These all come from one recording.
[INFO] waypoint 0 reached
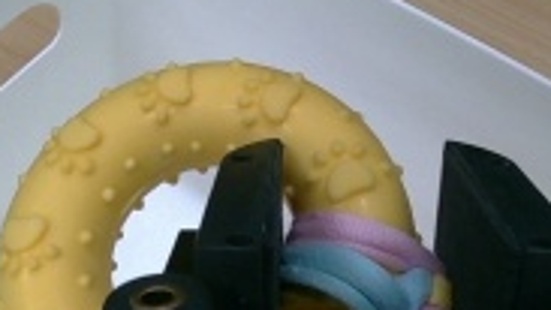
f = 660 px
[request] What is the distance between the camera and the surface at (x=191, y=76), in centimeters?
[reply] 11.9
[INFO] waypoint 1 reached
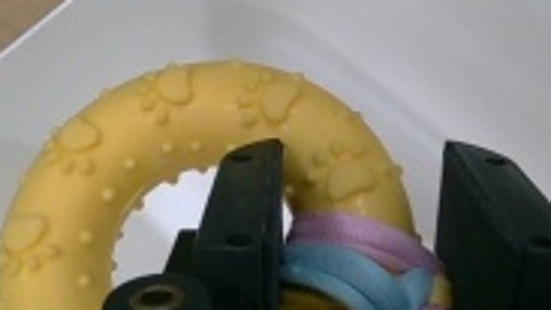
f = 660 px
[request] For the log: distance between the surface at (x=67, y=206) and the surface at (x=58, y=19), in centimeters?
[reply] 13.6
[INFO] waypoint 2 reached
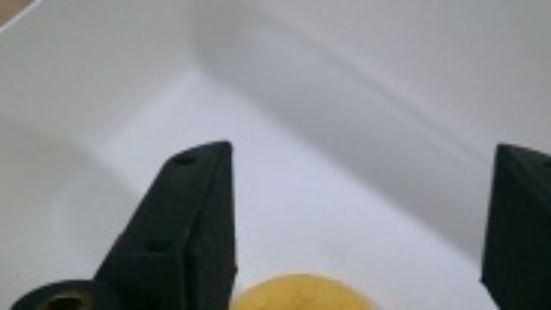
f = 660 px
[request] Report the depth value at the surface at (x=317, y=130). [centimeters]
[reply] 29.8
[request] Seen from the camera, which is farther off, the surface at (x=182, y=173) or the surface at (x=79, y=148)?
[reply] surface at (x=79, y=148)
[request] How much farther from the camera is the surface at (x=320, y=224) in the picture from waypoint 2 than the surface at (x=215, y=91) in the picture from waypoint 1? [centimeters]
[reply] 16.3
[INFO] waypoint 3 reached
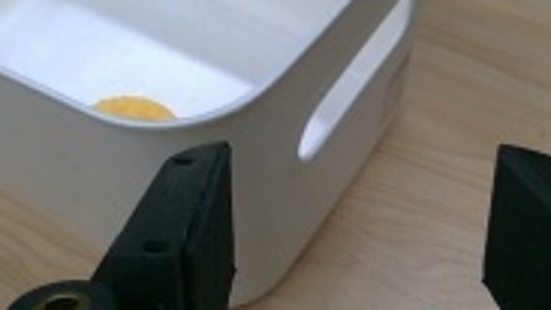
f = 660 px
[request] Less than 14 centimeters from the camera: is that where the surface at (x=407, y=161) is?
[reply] No.
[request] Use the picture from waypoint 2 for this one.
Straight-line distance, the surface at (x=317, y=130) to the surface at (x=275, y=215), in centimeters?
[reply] 4.4
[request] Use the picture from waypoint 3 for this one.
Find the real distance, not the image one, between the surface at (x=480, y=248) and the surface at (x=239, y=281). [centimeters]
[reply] 11.9
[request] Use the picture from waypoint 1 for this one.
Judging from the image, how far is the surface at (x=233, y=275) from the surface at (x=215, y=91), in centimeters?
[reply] 4.9
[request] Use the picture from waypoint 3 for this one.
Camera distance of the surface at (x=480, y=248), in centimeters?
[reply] 30.4
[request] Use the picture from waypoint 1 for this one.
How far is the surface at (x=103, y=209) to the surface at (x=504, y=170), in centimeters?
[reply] 6.4
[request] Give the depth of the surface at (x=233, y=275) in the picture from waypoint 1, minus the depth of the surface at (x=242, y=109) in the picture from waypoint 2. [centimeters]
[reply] -23.4
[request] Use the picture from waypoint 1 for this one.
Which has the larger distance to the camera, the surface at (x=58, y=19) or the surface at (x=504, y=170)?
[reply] surface at (x=58, y=19)
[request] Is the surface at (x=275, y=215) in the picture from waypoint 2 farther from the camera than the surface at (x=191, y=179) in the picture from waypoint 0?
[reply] No.
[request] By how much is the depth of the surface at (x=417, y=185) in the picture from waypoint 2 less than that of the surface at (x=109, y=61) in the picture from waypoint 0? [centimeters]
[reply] 5.0
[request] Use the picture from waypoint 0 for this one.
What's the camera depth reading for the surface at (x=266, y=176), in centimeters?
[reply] 9.1
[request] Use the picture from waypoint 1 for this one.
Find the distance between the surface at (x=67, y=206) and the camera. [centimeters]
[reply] 10.6
